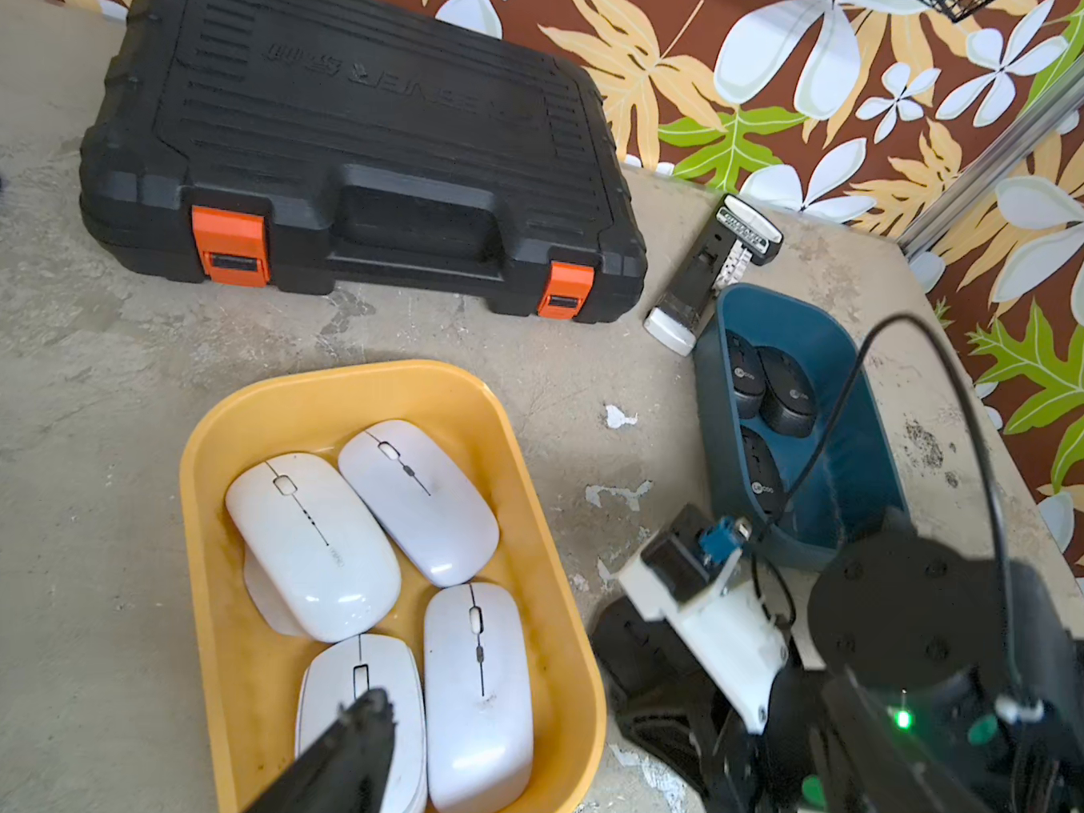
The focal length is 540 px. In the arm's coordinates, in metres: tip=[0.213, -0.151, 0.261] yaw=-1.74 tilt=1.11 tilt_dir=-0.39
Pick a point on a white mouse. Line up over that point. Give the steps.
White mouse: at (473, 630)
Going straight down, the gripper lands at: (434, 772)
Error right in the image: about 0.009 m
Error up in the image: about 0.065 m
Image right, in the arm's axes = (cos(yaw), sin(yaw)) = (cos(-1.74), sin(-1.74)) = (-0.168, -0.986)
Image up, in the arm's axes = (-sin(yaw), cos(yaw)) = (0.986, -0.168)
Move = error right * image right + error up * image up = 0.009 * (-0.168, -0.986) + 0.065 * (0.986, -0.168) = (0.063, -0.020) m
Goal = tip + move = (0.213, -0.151) + (0.063, -0.020) = (0.276, -0.171) m
Distance to move = sqrt(0.063^2 + (-0.020)^2) = 0.066 m
Lined up already (within 0.02 m)? 0.066 >= 0.02, so no
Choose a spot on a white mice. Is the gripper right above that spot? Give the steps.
White mice: at (403, 476)
Going straight down, the gripper lands at: (434, 772)
Error right in the image: about -0.046 m
Error up in the image: about 0.144 m
Image right, in the arm's axes = (cos(yaw), sin(yaw)) = (cos(-1.74), sin(-1.74)) = (-0.168, -0.986)
Image up, in the arm's axes = (-sin(yaw), cos(yaw)) = (0.986, -0.168)
Move = error right * image right + error up * image up = -0.046 * (-0.168, -0.986) + 0.144 * (0.986, -0.168) = (0.150, 0.021) m
Goal = tip + move = (0.213, -0.151) + (0.150, 0.021) = (0.363, -0.130) m
Distance to move = sqrt(0.150^2 + 0.021^2) = 0.151 m
Lined up (within 0.02 m)? 0.151 >= 0.02, so no
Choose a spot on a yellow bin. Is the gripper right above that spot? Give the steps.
Yellow bin: at (297, 413)
Going straight down, the gripper lands at: (434, 772)
Error right in the image: about -0.110 m
Error up in the image: about 0.163 m
Image right, in the arm's axes = (cos(yaw), sin(yaw)) = (cos(-1.74), sin(-1.74)) = (-0.168, -0.986)
Image up, in the arm's axes = (-sin(yaw), cos(yaw)) = (0.986, -0.168)
Move = error right * image right + error up * image up = -0.110 * (-0.168, -0.986) + 0.163 * (0.986, -0.168) = (0.179, 0.081) m
Goal = tip + move = (0.213, -0.151) + (0.179, 0.081) = (0.392, -0.070) m
Distance to move = sqrt(0.179^2 + 0.081^2) = 0.196 m
Lined up (within 0.02 m)? 0.196 >= 0.02, so no
